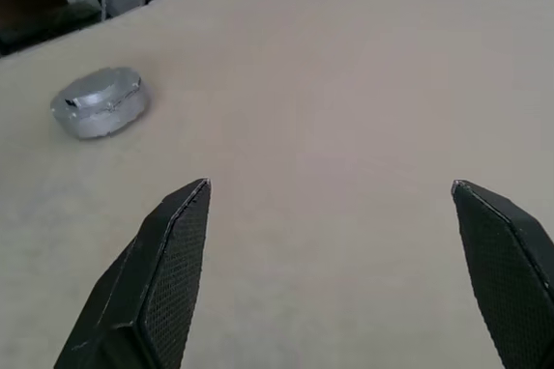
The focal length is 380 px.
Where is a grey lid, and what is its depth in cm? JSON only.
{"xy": [97, 89], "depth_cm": 39.2}
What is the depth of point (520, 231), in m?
0.077
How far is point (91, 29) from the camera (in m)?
0.712
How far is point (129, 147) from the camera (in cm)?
38.2
